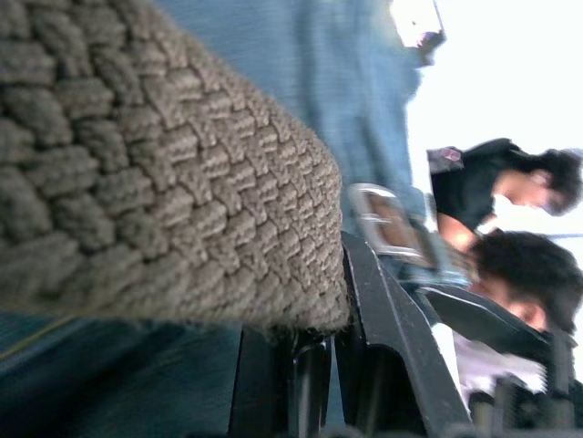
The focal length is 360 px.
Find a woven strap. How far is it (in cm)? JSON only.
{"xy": [235, 230], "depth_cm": 5.3}
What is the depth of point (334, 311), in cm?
6.4
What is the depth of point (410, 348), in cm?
5.9
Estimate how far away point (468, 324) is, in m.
0.189
